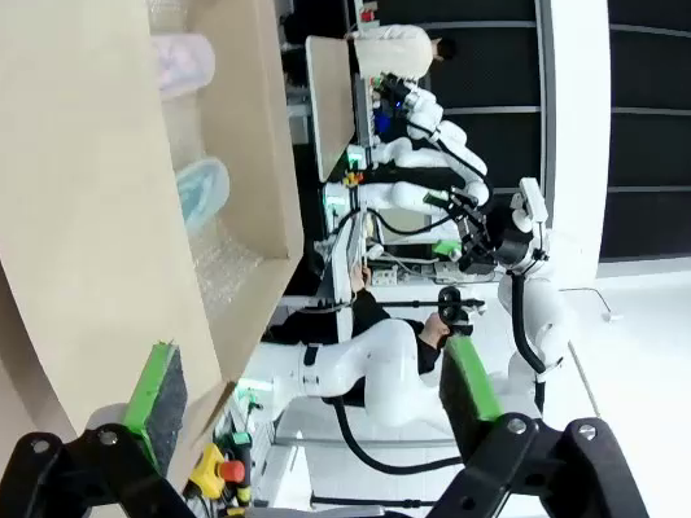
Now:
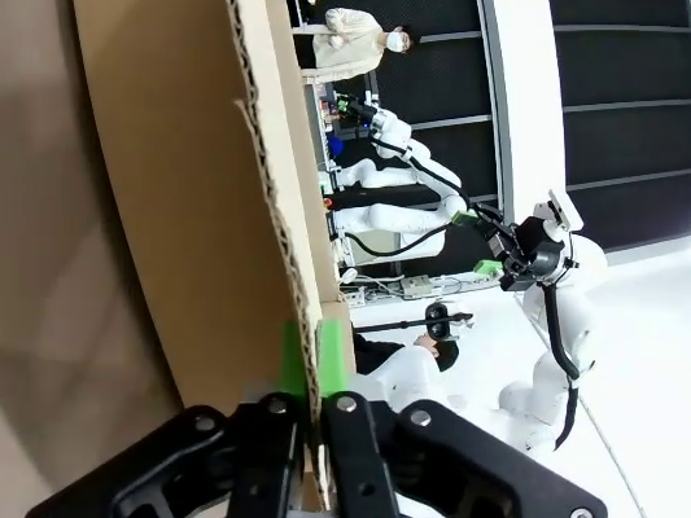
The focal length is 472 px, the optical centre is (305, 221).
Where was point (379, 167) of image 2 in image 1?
[415, 147]
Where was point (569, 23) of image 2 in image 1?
[627, 23]
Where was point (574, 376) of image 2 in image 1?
[539, 369]
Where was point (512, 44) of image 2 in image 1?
[566, 38]
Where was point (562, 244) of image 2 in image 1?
[530, 234]
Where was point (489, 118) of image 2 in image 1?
[538, 110]
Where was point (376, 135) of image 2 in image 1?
[407, 115]
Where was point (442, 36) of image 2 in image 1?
[496, 23]
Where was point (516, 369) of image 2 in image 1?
hidden
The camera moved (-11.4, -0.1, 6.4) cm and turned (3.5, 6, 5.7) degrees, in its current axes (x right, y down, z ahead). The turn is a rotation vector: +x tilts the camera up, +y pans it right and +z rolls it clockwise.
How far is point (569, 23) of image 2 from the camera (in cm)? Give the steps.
In image 1: (627, 23)
Lens distortion: too large to triangulate
Depth by eye: about 402.4 cm
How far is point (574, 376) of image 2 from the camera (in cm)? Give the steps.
In image 1: (539, 369)
Lens distortion: too large to triangulate
Depth by eye: about 70.4 cm
